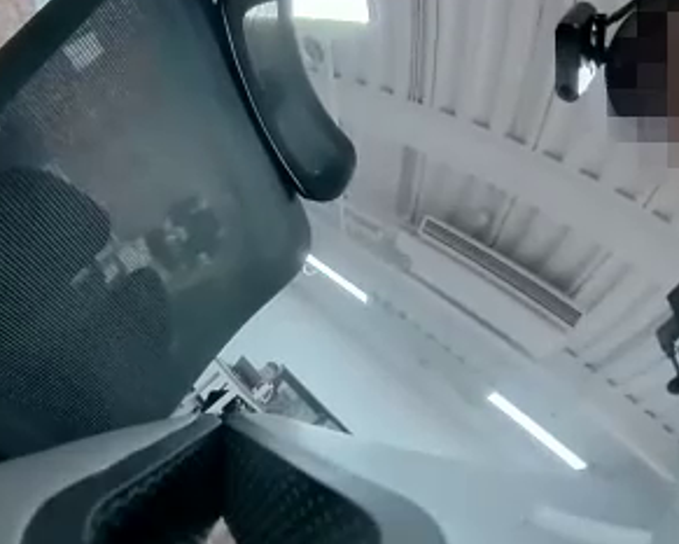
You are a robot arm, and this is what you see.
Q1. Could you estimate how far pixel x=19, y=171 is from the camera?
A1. 19.0 cm

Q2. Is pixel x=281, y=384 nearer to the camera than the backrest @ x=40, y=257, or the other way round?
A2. The backrest @ x=40, y=257

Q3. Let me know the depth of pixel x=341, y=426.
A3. 376.5 cm

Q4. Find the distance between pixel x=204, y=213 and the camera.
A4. 38.6 cm

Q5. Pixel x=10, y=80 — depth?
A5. 16.1 cm

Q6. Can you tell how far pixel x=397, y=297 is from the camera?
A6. 380.4 cm

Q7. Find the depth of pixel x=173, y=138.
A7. 32.2 cm

